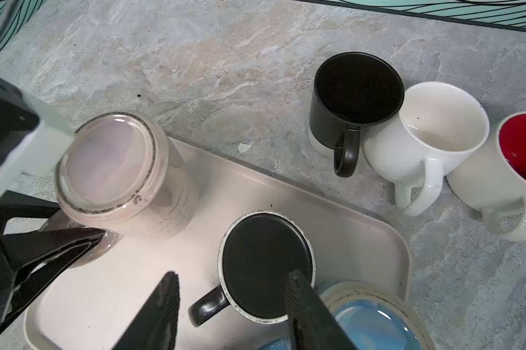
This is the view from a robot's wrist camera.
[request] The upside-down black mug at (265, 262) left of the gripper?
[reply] no
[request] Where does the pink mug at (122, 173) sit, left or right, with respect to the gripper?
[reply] left
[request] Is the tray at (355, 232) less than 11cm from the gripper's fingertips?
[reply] no
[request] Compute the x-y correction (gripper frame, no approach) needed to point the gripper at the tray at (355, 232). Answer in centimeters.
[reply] 15.1cm right and 12.9cm down
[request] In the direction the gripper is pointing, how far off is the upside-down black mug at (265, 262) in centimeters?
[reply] 8.0cm
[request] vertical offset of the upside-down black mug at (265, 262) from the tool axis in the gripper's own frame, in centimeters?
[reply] 8.4cm down
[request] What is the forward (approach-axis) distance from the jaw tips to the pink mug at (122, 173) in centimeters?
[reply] 8.3cm
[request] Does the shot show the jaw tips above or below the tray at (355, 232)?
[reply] below
